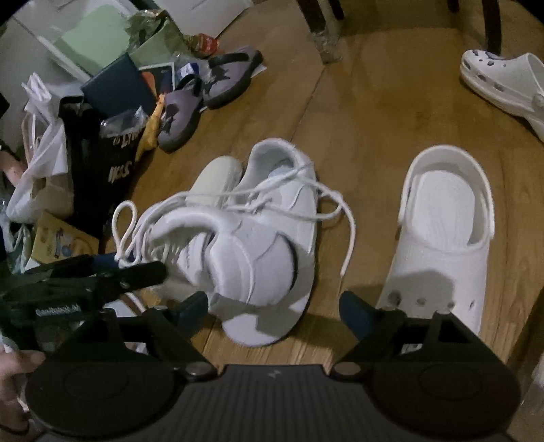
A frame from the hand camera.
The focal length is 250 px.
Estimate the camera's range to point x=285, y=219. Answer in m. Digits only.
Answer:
0.280
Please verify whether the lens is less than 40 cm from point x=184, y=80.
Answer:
No.
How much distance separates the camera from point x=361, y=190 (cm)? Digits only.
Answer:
31.3
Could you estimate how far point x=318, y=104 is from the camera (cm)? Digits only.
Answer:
43.3
